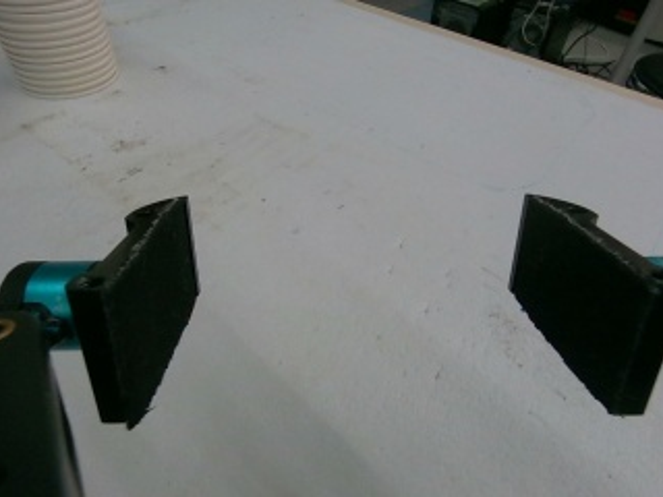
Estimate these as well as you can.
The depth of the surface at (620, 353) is 3.1 inches.
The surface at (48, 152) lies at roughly 10.9 inches from the camera.
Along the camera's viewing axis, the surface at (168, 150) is 11.3 inches out.
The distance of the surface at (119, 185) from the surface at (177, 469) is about 6.7 inches.
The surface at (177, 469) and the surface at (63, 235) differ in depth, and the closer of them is the surface at (177, 469).
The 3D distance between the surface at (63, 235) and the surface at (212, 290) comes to 3.5 inches.
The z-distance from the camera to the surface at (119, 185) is 10.2 inches.
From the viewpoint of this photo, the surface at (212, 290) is 8.2 inches away.
